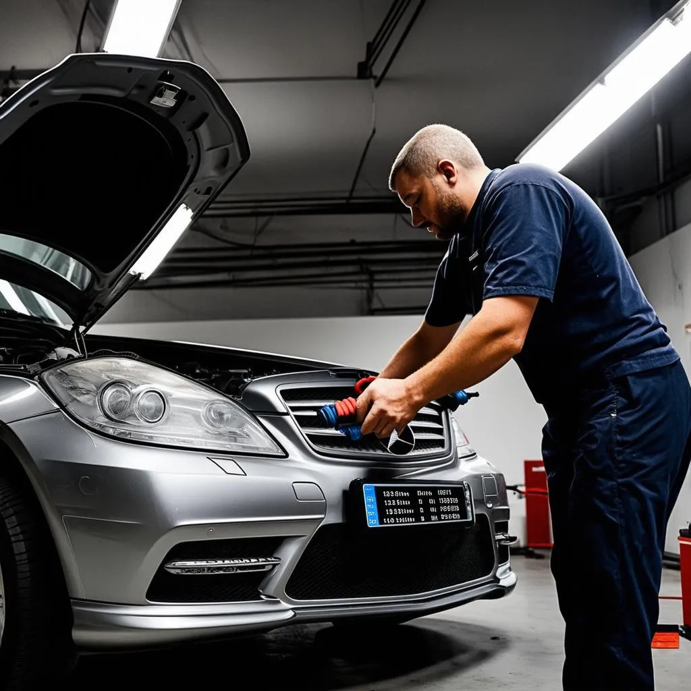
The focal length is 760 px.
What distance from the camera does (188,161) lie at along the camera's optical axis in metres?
2.39

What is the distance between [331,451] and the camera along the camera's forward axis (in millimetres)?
2025

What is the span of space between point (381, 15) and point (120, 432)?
3801 mm

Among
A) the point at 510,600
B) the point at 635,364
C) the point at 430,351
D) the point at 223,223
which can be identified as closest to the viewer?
the point at 635,364

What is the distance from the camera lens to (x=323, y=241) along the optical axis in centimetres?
885

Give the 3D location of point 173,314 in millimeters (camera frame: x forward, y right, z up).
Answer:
(9039, -2050, 373)

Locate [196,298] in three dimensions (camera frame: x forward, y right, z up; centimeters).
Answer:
(901, -176, 56)

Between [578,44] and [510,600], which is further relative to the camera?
[578,44]

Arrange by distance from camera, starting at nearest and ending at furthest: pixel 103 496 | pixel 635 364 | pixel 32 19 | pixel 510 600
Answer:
pixel 635 364 < pixel 103 496 < pixel 510 600 < pixel 32 19

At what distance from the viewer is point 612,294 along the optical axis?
1463 millimetres

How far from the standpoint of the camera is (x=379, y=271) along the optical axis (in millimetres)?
8719

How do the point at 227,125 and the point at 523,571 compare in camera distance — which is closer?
the point at 227,125

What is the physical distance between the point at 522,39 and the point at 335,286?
437 cm

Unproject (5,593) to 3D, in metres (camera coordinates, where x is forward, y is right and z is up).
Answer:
(1.70, -0.76, -0.55)

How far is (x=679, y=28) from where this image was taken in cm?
346

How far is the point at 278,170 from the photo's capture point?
7.41 meters

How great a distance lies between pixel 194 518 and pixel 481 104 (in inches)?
204

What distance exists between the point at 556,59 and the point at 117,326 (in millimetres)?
4584

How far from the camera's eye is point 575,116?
172 inches

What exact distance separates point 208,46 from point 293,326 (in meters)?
2.82

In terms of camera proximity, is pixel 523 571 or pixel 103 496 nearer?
pixel 103 496

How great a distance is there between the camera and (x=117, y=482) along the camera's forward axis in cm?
167

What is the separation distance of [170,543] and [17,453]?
0.42 meters
